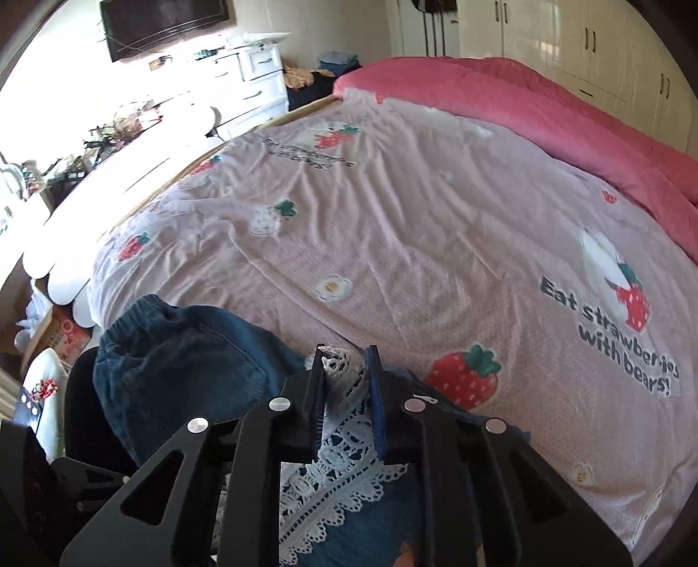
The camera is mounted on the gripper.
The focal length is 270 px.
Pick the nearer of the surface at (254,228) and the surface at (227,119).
The surface at (254,228).

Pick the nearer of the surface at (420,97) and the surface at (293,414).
The surface at (293,414).

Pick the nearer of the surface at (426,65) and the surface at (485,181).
The surface at (485,181).

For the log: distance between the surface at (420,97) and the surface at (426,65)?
Approximately 22.4 cm.

